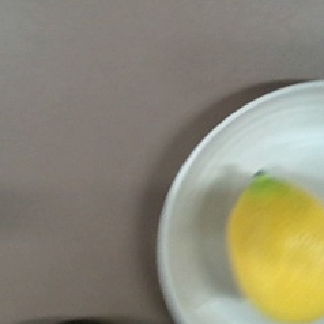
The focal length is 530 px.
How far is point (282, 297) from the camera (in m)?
0.286
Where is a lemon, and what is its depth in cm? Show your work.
Position in the image: (288, 249)
Endpoints: (259, 308), (314, 197)
Size in the image = √((314 - 259)² + (308 - 197)²) = 124 px
True size ≈ 6.9 cm
Distance = focal length · true size / size in the image = 530 · 6.9 / 124 = 29.5 cm
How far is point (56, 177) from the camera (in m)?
0.330
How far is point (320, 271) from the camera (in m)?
0.282
